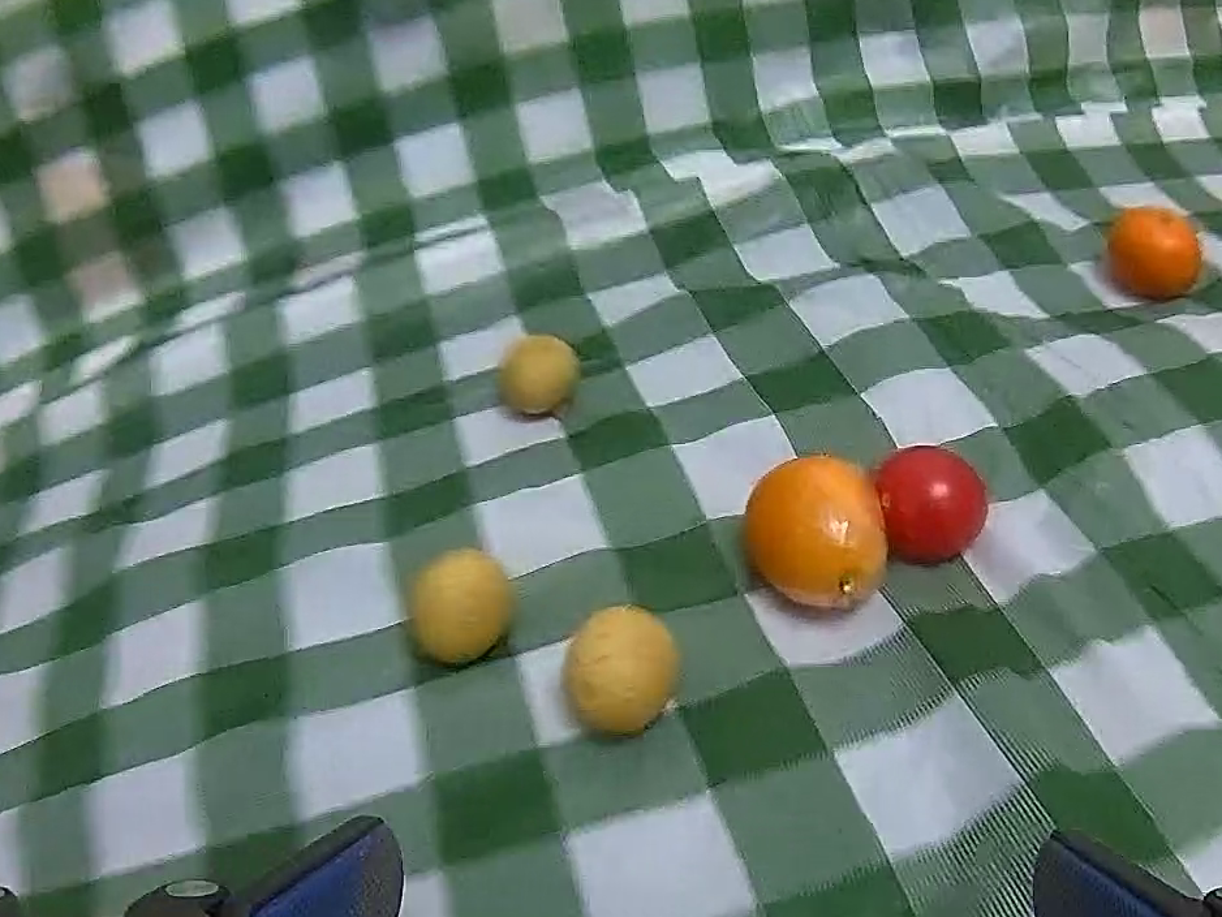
Q1. Starting from the middle of the photo, should the arm slide left or right to avoid the glossy orange round fruit at [1157, 254]?
A1. left

Q2. If a scanner bar swept this photo starting at its right side, which would it pass over sooner, the glossy orange round fruit at [1157, 254] or the yellow-brown round fruit at [622, 654]?
A2. the glossy orange round fruit

Q3. Which side edge of the image, right or left, would the large orange at [809, 525] reach first if pushed sideways along the shortest route out?
A3. right

Q4. A vertical line sweeps across the photo from left to right. Which does it reach last, the yellow-brown round fruit at [622, 654] or the large orange at [809, 525]?
A4. the large orange

